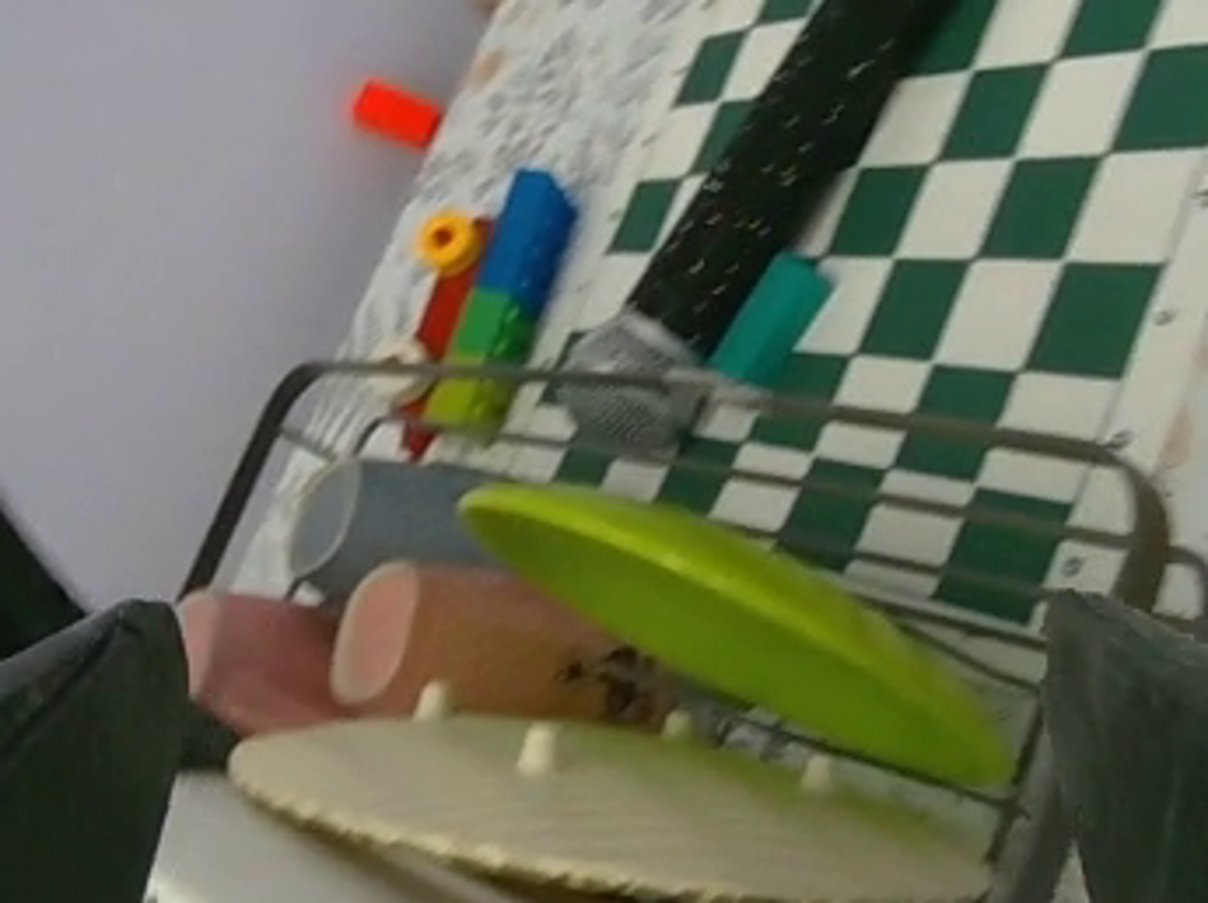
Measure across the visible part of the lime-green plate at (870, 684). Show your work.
Actual span ≈ 13.3 cm
Opposite edges: (481, 488), (1010, 752)
Span in the image = √((1010 - 481)² + (752 - 488)²) = 591 px
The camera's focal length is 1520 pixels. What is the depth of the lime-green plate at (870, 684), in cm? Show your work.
Depth = focal length × actual span / span in the image = 1520 × 13.3 / 591 = 34.2 cm
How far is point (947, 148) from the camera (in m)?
0.522
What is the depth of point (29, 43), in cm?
84.6
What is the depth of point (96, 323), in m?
0.877
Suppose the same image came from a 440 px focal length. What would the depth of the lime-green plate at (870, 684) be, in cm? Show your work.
Depth = focal length × actual span / span in the image = 440 × 13.3 / 591 = 9.9 cm
